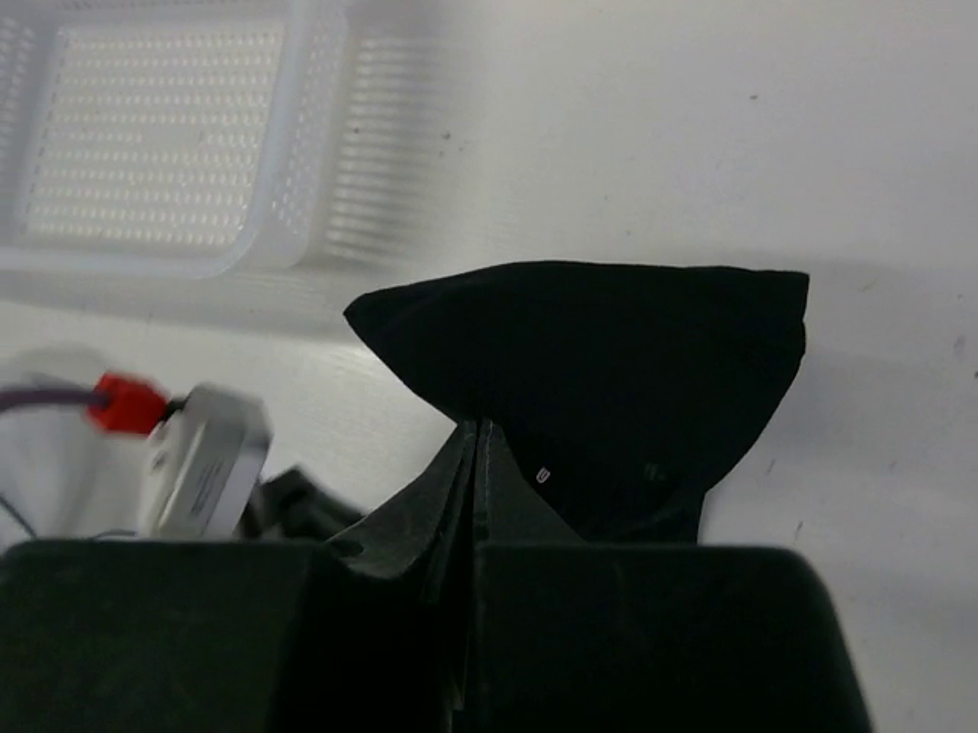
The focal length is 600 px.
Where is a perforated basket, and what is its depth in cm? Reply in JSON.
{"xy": [164, 122], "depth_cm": 46.5}
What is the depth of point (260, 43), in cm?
45.3
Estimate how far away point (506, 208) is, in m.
0.394
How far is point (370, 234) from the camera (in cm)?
41.3
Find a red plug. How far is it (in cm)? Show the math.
Pixel: (133, 411)
Edge pixels: (118, 433), (137, 380)
Apparent size = sqrt((137 - 118)**2 + (433 - 380)**2) = 56 px
Real size ~ 1.9 cm
Distance = focal length * real size / apparent size = 600 * 1.9 / 56 = 20.4 cm
